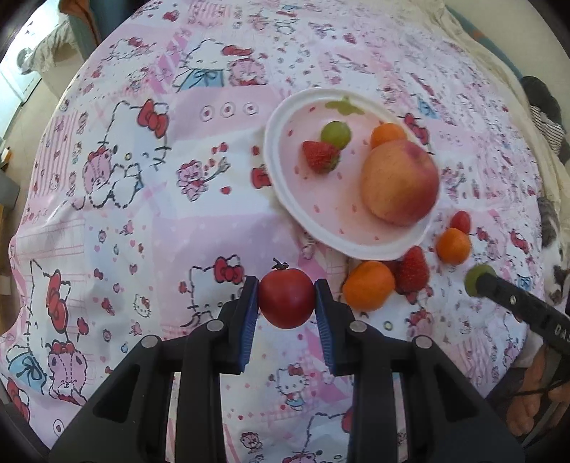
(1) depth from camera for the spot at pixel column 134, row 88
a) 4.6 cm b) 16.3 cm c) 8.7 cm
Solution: b
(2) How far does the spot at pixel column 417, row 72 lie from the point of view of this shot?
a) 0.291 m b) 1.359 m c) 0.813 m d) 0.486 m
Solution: a
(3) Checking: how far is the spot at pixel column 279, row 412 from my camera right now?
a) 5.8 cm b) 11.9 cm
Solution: b
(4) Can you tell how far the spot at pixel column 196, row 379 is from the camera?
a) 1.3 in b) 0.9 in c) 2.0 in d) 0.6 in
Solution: c
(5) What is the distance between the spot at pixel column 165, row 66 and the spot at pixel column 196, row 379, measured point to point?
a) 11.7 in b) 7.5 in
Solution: a
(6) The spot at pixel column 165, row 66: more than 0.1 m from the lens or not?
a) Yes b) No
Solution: a
